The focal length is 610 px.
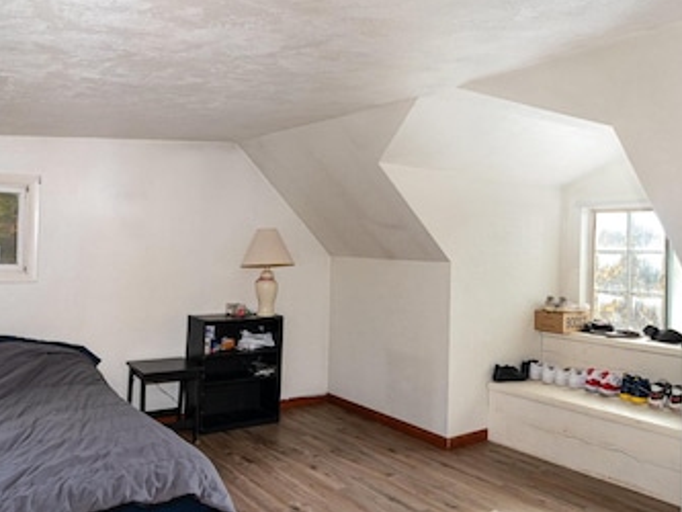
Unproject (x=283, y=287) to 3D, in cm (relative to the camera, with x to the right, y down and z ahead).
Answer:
(-50, 28, 540)

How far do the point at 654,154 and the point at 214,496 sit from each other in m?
2.49

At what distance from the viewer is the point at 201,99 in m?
3.16

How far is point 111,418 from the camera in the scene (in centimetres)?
321

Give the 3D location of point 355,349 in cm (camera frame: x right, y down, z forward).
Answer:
(13, 81, 534)

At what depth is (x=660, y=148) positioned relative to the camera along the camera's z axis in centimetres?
279

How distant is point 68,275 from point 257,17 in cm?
317

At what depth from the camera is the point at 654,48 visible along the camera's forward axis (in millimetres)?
2424

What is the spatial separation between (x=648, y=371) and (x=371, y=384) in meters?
2.10

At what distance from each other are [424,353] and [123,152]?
8.98 feet

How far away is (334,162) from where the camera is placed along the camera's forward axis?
434 cm

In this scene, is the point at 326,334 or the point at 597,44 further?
the point at 326,334

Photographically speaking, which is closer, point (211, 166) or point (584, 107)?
point (584, 107)

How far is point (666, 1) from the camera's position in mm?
1892

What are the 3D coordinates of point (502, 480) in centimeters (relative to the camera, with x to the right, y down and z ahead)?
(102, 141, 384)

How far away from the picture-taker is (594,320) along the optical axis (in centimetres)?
480

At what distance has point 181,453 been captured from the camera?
2.76 meters

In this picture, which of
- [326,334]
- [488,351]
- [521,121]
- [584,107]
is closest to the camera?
[584,107]

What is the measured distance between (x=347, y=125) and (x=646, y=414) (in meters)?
2.58

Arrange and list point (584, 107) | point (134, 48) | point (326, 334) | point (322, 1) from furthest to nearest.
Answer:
point (326, 334) → point (584, 107) → point (134, 48) → point (322, 1)

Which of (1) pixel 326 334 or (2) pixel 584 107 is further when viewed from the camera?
(1) pixel 326 334

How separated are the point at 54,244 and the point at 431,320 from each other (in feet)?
9.15

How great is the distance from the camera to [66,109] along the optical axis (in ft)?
10.9
